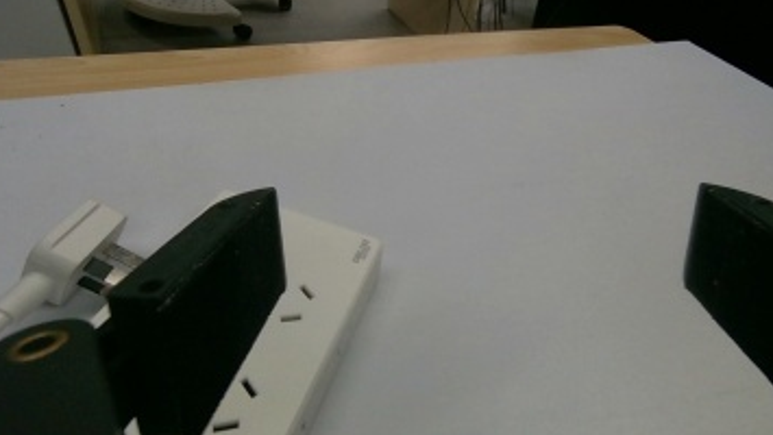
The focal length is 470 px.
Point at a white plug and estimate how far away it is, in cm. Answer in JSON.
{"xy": [86, 233], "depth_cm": 18.8}
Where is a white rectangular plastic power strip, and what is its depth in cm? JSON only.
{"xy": [271, 403], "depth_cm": 16.0}
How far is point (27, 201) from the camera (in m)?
0.23
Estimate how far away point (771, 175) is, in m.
0.40
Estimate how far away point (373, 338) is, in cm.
21.2
